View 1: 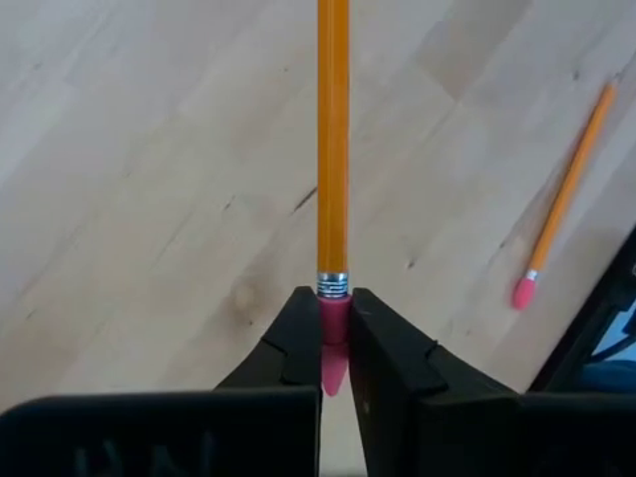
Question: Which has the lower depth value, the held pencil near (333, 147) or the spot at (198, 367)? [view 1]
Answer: The held pencil near (333, 147), it seems.

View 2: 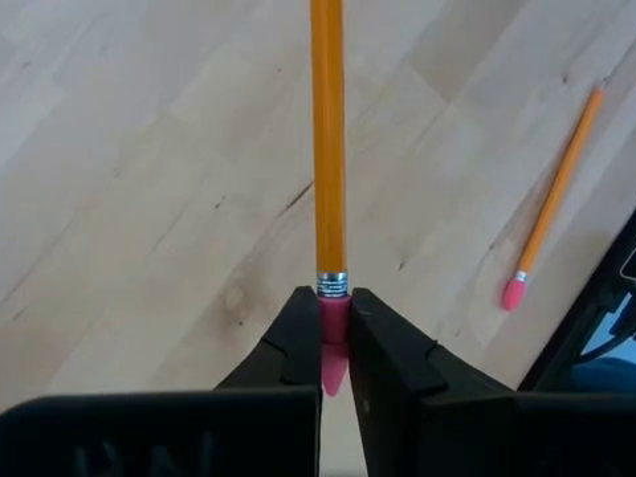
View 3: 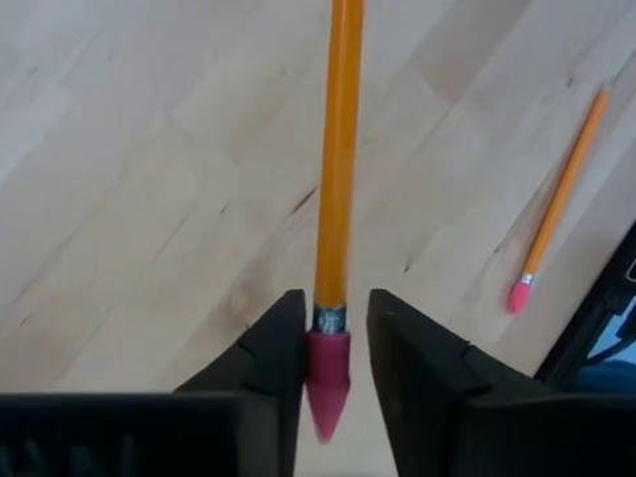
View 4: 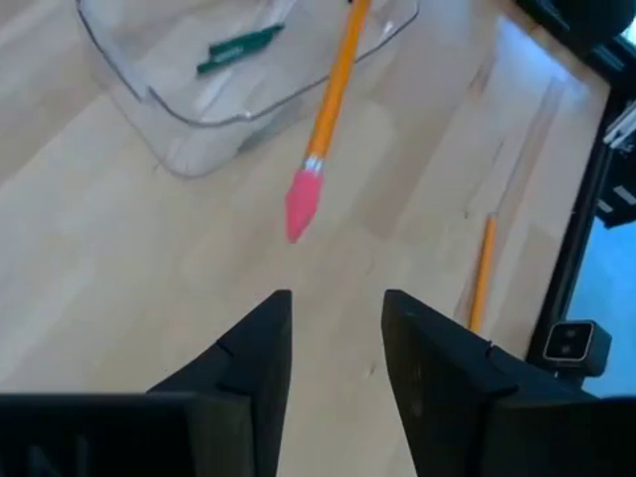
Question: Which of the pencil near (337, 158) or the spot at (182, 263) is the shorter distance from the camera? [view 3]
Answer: It's the pencil near (337, 158).

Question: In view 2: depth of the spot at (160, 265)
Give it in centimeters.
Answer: Somewhere near 26.1 cm.

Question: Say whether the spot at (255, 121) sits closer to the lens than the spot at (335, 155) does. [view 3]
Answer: no

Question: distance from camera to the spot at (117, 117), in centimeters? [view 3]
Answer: Depth: 25.2 cm.

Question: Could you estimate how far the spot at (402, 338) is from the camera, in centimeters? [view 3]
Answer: Maybe 8.2 cm.

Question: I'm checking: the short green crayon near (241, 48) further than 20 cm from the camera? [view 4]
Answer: yes

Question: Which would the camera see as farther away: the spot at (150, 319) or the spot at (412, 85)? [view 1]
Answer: The farther one is the spot at (412, 85).

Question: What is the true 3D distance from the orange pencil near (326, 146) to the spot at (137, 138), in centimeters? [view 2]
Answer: I get 19.8 cm.

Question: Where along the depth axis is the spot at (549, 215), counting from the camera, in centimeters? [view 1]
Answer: Approximately 33.8 cm.

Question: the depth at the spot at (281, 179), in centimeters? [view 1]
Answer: It's 28.0 cm away.

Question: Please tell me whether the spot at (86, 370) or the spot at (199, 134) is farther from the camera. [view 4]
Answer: My answer is the spot at (199, 134).

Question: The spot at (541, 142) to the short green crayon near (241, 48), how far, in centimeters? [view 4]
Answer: Best guess: 38.5 cm.

